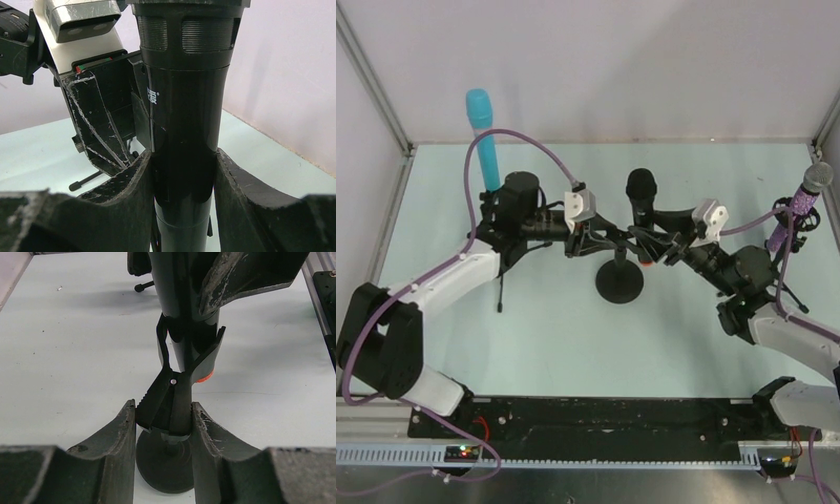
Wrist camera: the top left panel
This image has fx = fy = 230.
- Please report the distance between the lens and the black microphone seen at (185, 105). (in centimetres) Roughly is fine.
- 9 centimetres
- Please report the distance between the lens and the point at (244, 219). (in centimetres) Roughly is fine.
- 6 centimetres
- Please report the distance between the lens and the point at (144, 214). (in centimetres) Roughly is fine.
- 9 centimetres
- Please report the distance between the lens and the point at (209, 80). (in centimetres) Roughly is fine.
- 9 centimetres
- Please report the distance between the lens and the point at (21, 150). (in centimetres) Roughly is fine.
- 59 centimetres
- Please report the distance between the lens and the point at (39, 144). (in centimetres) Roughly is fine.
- 61 centimetres
